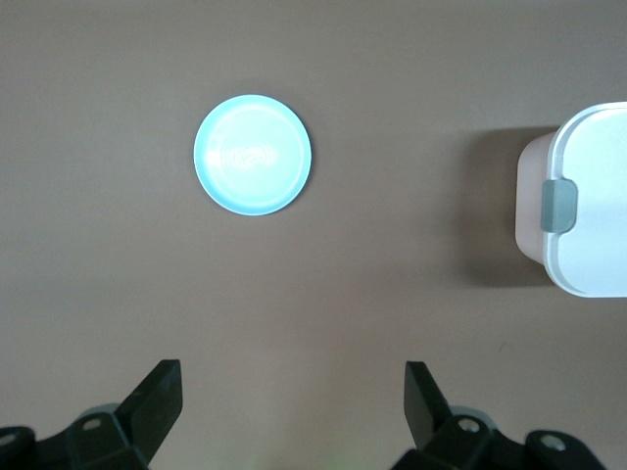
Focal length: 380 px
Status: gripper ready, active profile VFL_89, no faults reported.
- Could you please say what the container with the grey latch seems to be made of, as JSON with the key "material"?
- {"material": "plastic"}
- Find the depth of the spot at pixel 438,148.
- About 59.9cm.
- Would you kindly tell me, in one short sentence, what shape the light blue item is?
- The light blue item is round.
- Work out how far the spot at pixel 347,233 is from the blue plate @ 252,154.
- About 19.9cm.
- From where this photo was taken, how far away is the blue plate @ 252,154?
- About 60.2cm.
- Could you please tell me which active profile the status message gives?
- VFL_89
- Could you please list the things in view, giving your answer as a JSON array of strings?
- ["light blue round lid or dish", "white container with a grey latch", "black gripper fingers"]
